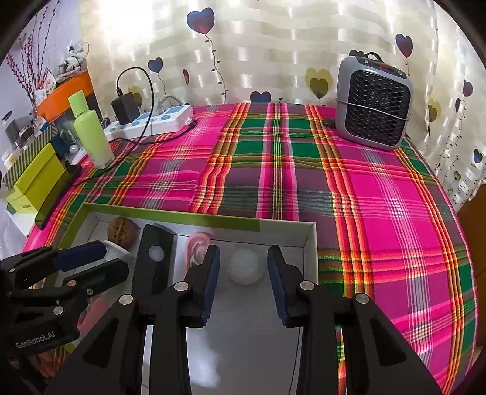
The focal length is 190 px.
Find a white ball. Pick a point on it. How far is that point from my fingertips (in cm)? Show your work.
Where the fingertips would meet: at (243, 255), depth ≈ 12.9 cm
White ball: at (245, 266), depth ≈ 12.1 cm
Forward = object depth - fingertip depth = 12.1 - 12.9 = -0.8 cm
Right of the fingertips ≈ 0.1 cm
Down from the fingertips ≈ 0.6 cm
Distance = √(forward² + right² + down²) = √((-0.8)² + 0.1² + 0.6²) = 1.0 cm
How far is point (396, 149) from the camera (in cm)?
22.5
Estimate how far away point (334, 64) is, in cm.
27.8
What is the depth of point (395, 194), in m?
0.166
